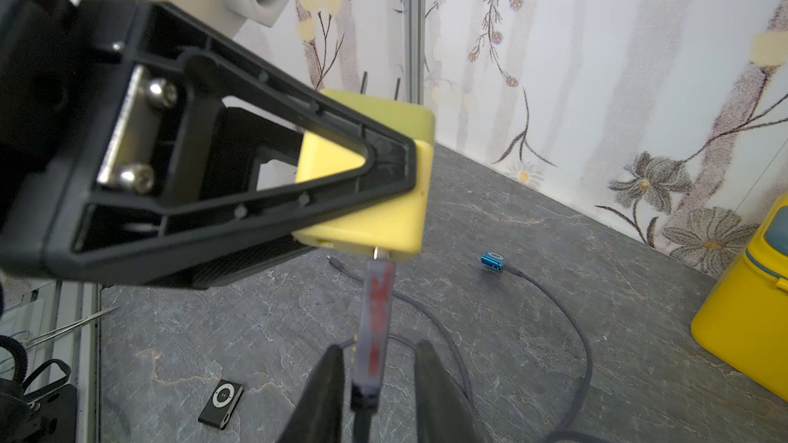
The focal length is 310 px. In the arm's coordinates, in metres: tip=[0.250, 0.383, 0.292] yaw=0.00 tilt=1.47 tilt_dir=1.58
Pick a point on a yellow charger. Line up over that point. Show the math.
Yellow charger: at (370, 216)
Spot straight below the gripper: (375, 364)
Gap right in the picture ≈ 0.002 m
Gap up in the picture ≈ 0.014 m
Picture right, in the arm's axes = (cos(yaw), sin(yaw)) = (cos(0.00), sin(0.00)) = (1.000, 0.000)
Picture up, in the arm's axes = (-sin(yaw), cos(yaw)) = (0.000, 1.000)
Move = gap right · picture right + gap up · picture up = 0.002 · (1.000, 0.000) + 0.014 · (0.000, 1.000) = (0.002, 0.014) m
New position = tip + move = (0.250, 0.383) + (0.002, 0.014) = (0.252, 0.397) m
Length of the move = √(0.002² + 0.014²) = 0.014 m
Lined up already (within 0.02 m)? 0.014 < 0.02, so yes
